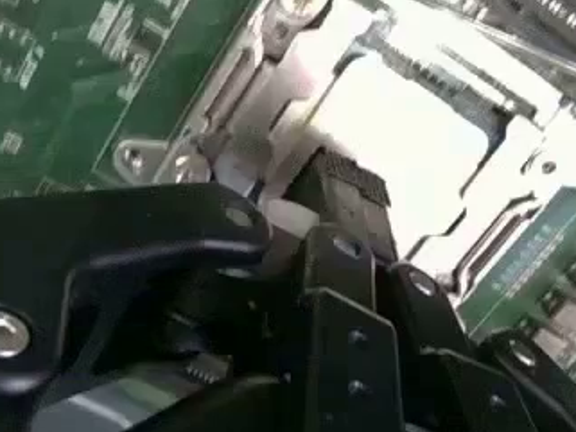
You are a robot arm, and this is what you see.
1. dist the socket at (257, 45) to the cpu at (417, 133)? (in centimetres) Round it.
4
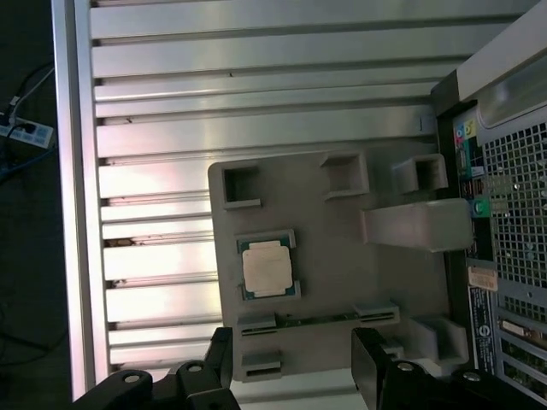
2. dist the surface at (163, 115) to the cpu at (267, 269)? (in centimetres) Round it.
18
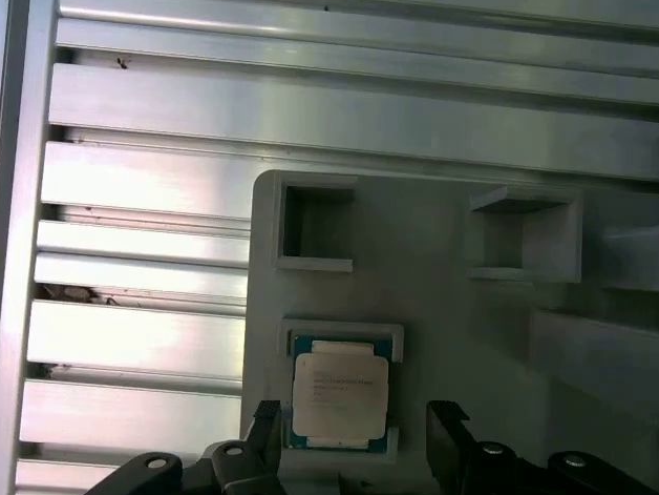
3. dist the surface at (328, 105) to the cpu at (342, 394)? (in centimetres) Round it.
14
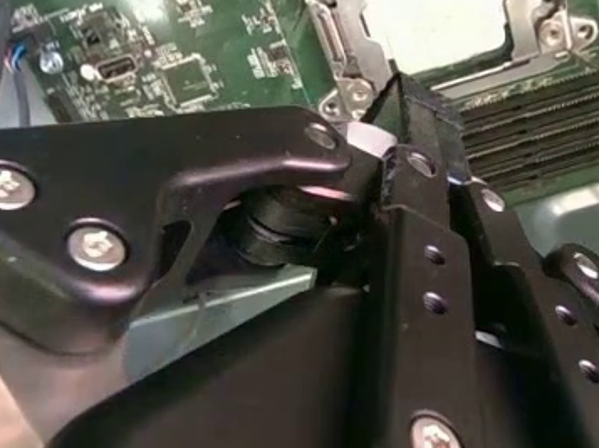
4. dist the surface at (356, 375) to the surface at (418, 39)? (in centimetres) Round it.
17
